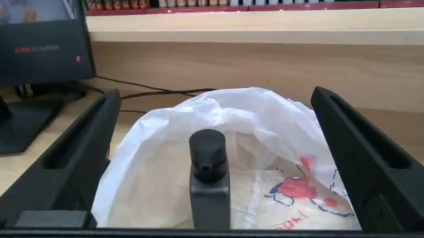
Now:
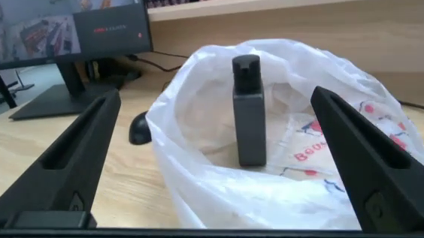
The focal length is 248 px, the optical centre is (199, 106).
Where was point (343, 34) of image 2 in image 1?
[312, 66]
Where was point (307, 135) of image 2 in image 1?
[277, 204]
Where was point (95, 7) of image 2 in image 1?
[16, 21]
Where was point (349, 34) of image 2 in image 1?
[318, 68]
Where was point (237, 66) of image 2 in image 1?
[196, 156]
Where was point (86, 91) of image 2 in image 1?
[11, 119]
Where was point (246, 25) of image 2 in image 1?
[208, 49]
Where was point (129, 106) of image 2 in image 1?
hidden
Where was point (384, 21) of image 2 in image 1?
[353, 57]
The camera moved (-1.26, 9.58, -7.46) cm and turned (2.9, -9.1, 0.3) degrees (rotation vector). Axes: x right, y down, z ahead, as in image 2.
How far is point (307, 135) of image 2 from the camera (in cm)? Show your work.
Match in image 1: (277, 204)
Lens distortion: small
Without the rotation = (277, 204) rotated by (-2.9, 9.1, -0.3) degrees = (326, 226)
Disparity in y = 226 - 135 = 91 px
Pixels from centre = 226 - 106 = 120 px
Depth = (focal length × move down - pixels from centre × move ahead) / disparity = (248 × 9.58 - 120 × (-7.46)) / 91 = (2375.84 - (-895.2)) / 91 = 3271.04 / 91 = 35.9 cm
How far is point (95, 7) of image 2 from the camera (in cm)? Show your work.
Match in image 1: (16, 21)
Lens distortion: small
Without the rotation = (16, 21) rotated by (-2.9, 9.1, -0.3) degrees = (73, 43)
Disparity in y = 43 - 7 = 36 px
Pixels from centre = 43 - 106 = -63 px
Depth = (focal length × move down - pixels from centre × move ahead) / disparity = (248 × 9.58 - (-63) × (-7.46)) / 36 = (2375.84 - 469.98) / 36 = 1905.86 / 36 = 52.9 cm
